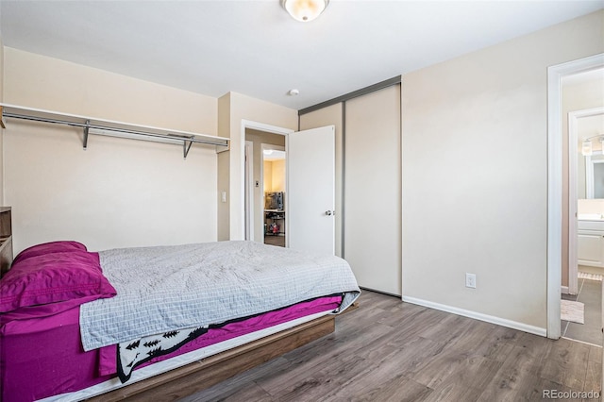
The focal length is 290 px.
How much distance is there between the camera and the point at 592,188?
4.33m

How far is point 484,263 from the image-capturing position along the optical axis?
8.72 feet

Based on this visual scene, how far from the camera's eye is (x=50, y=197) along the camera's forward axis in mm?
2754

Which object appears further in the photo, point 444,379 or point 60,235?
point 60,235

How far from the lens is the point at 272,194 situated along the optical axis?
9.43 metres

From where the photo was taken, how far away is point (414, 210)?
3.12 m

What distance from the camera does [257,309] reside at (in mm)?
1727

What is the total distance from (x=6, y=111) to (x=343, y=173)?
334 cm

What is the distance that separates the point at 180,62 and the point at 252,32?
3.12ft

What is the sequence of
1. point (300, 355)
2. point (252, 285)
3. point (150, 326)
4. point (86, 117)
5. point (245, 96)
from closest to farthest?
point (150, 326), point (252, 285), point (300, 355), point (86, 117), point (245, 96)

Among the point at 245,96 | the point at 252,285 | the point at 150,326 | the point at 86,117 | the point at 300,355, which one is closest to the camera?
the point at 150,326

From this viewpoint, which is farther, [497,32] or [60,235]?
[60,235]

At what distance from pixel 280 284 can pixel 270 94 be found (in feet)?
9.02

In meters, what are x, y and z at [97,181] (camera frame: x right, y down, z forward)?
(-2.11, -0.20, 3.02)

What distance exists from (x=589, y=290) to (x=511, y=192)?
2232 millimetres

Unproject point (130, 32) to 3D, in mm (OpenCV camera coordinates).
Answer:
(-1395, -1372, 2373)

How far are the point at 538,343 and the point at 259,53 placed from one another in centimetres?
334

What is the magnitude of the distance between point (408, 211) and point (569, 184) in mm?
2171

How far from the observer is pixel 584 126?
13.6 ft

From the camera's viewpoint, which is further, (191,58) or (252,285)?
(191,58)

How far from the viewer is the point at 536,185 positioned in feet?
7.80

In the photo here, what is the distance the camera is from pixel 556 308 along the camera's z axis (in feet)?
7.51

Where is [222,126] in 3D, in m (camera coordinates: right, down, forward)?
(-1.06, -0.98, 3.87)
